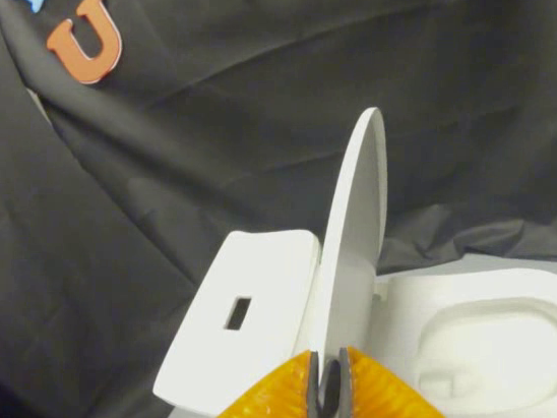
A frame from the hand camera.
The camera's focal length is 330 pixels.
Question: Let me know the depth of the black cloth wall at x=486, y=107. Reply in plain English.
Answer: That's 27.2 inches.

Question: Let me know the depth of the surface at x=344, y=57. Reply in plain English.
Answer: That's 27.5 inches.

Question: Let me know the depth of the surface at x=257, y=62. Reply in plain English.
Answer: That's 29.8 inches.

Question: Let me know the depth of the surface at x=138, y=172. Reply in plain English.
Answer: That's 43.9 inches.

Question: Let me know the depth of the surface at x=498, y=278. Reply in plain English.
Answer: That's 17.3 inches.

Question: Let me know the depth of the surface at x=271, y=260. Reply in plain English.
Answer: That's 20.5 inches.

Question: Are the camera and the surface at x=221, y=128 separated by more than 53 inches? Yes or no?
Answer: No

